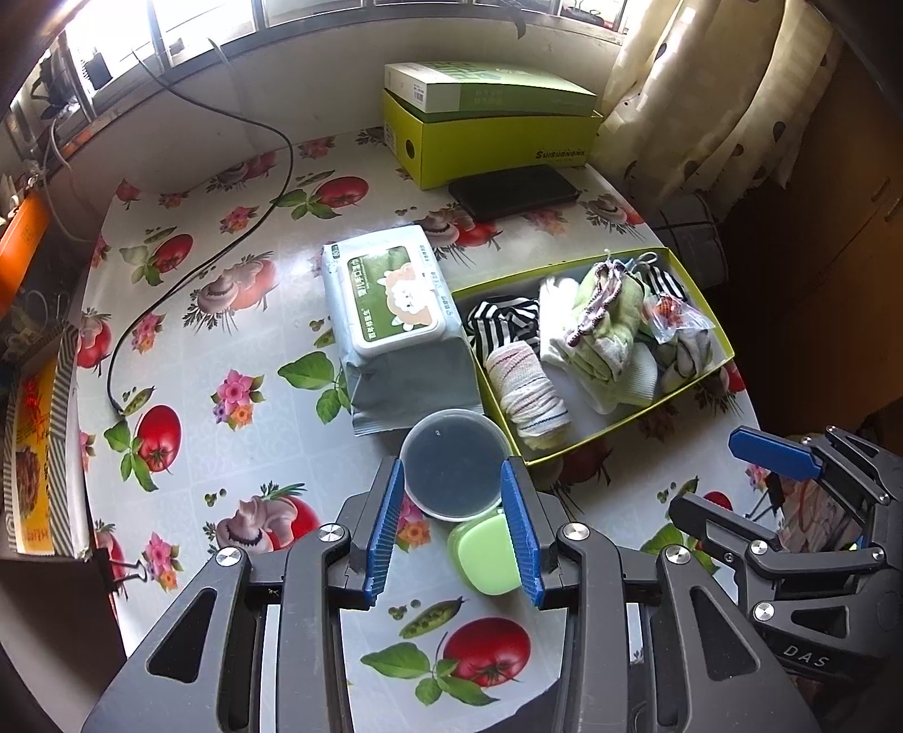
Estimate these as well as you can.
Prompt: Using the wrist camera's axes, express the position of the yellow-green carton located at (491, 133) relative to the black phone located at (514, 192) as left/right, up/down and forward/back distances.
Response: Left: 1.2 inches, up: 2.4 inches, back: 1.7 inches

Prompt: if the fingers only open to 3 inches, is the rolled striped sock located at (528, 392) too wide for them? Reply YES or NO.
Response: NO

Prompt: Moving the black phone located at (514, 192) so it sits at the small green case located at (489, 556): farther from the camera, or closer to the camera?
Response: Closer

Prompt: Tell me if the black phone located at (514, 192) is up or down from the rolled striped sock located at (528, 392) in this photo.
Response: Up

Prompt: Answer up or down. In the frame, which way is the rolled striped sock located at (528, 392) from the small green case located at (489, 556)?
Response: Up

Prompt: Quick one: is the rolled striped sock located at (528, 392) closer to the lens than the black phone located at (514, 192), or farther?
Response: Closer

